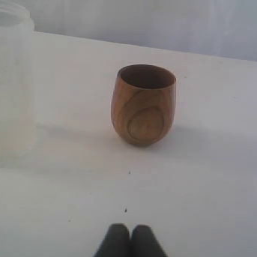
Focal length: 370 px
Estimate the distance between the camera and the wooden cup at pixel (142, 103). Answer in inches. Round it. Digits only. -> 15
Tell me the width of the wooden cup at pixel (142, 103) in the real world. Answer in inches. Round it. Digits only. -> 3
